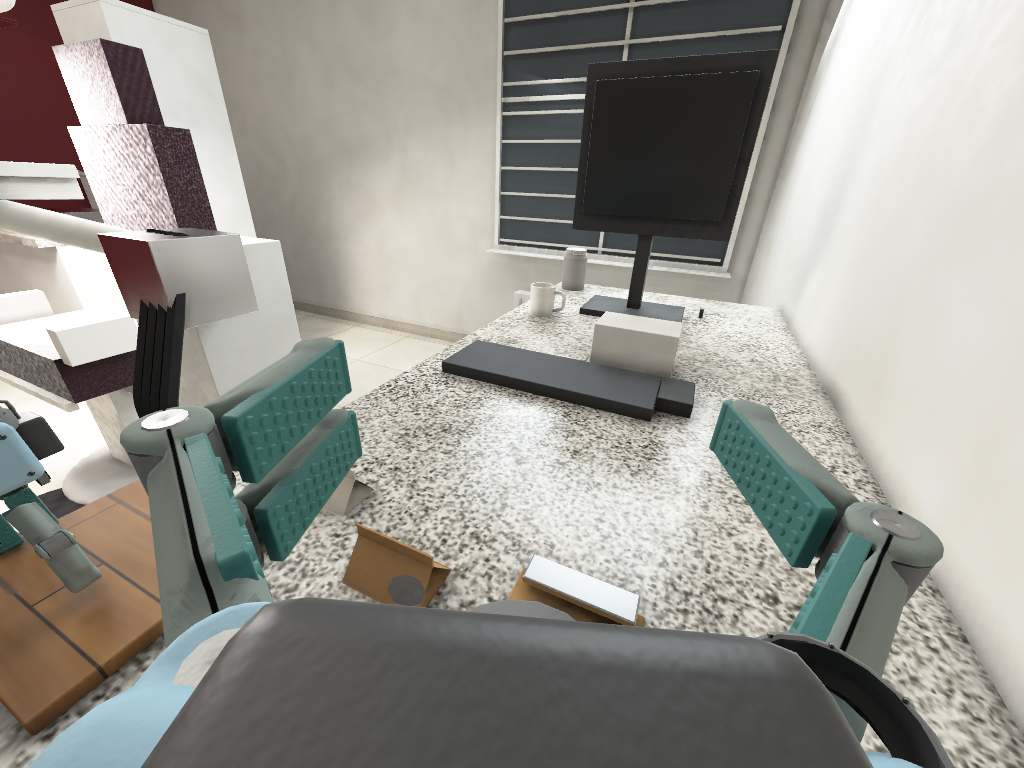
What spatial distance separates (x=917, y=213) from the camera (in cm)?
62.0

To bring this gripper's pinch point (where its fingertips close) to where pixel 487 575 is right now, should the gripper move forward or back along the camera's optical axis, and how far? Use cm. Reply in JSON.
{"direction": "forward", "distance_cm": 26.7}

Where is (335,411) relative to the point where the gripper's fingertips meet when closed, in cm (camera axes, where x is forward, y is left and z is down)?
(0.1, 6.6, 0.0)

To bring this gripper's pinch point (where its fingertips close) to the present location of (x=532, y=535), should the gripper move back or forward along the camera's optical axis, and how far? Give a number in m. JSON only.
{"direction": "forward", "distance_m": 0.315}

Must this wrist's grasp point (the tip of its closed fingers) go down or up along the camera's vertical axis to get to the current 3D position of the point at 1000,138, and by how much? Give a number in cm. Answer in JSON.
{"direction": "up", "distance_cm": 30.1}

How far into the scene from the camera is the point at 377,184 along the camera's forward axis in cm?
317.2

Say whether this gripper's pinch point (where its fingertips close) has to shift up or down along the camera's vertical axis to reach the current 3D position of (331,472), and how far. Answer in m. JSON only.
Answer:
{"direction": "down", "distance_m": 0.018}

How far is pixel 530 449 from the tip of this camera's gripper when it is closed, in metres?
0.470

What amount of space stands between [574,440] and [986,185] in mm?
593

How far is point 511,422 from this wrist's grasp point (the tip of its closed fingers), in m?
0.530

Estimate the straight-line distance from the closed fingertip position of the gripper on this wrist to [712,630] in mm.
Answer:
355

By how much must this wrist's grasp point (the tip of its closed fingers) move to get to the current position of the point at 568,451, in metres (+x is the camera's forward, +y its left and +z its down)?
(0.460, -0.078, 0.092)

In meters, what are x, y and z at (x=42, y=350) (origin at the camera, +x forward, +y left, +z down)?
(1.335, 1.580, -0.113)

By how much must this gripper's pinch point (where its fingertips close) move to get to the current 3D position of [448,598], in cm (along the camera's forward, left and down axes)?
(24.3, 6.6, 19.4)

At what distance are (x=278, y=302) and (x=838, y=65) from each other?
6.507 ft

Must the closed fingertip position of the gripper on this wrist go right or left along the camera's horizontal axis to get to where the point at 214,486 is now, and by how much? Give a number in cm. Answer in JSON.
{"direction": "left", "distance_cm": 5.5}

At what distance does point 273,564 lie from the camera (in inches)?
15.79

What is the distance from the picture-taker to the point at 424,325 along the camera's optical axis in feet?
11.591

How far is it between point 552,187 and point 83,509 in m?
2.718

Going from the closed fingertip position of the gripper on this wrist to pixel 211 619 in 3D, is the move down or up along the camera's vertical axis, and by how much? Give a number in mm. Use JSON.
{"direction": "down", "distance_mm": 17}
